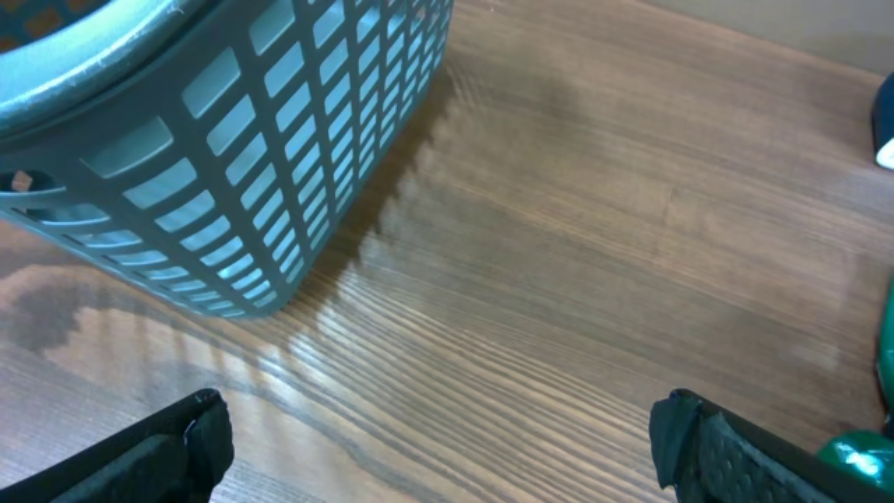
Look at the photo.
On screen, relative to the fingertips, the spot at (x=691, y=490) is lower.
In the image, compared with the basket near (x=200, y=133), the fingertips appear lower.
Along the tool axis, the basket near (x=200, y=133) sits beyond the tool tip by 97 mm.
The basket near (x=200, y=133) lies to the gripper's left.
